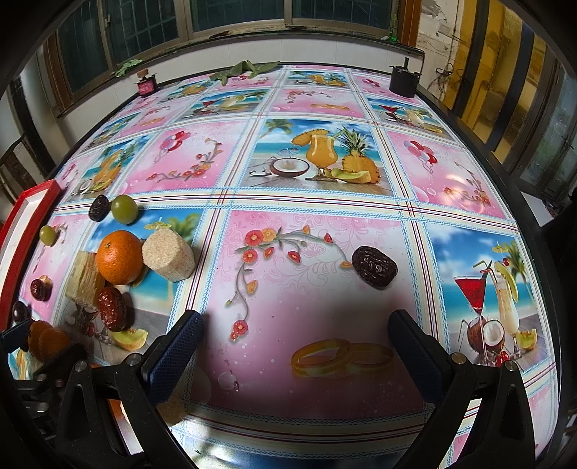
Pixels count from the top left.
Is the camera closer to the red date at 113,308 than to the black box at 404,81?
Yep
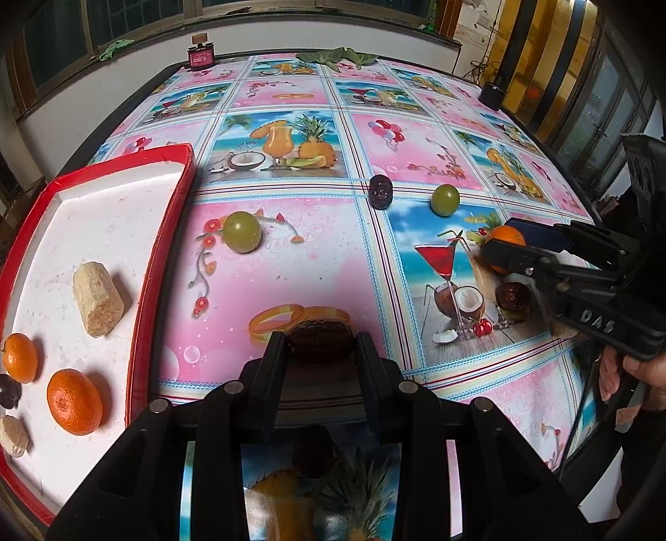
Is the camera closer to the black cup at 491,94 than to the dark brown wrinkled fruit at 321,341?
Nope
